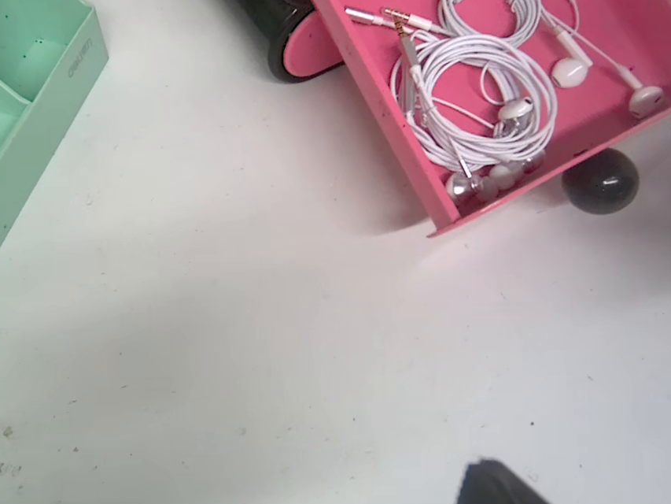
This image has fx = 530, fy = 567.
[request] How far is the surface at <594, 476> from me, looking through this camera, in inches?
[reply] 10.9 inches
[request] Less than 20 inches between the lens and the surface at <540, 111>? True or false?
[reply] true
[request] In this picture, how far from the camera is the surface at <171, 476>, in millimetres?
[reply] 244 millimetres
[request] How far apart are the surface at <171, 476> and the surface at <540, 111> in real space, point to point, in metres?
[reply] 0.249 metres
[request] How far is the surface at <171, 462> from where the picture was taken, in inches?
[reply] 9.7 inches
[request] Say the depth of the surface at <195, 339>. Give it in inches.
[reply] 10.7 inches
